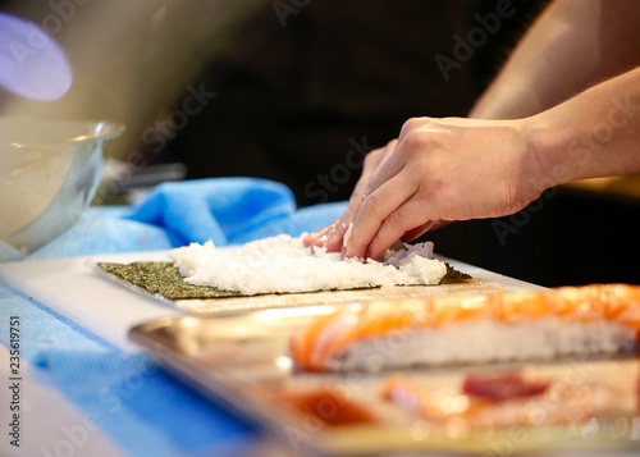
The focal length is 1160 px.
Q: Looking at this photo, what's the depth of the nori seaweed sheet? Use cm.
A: About 72 centimeters from the camera.
